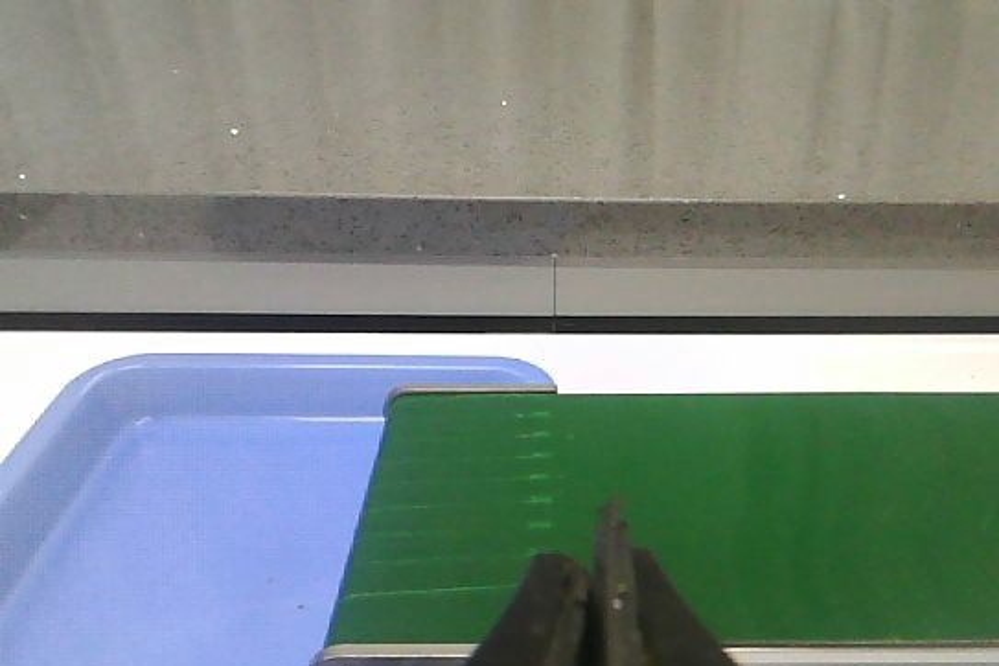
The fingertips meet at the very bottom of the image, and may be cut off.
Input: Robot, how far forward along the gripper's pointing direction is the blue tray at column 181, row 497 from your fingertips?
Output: 313 mm.
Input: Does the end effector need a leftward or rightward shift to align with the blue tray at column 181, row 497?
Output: Left.
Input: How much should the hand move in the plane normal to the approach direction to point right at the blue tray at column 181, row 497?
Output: 198 mm to the left; 129 mm down.
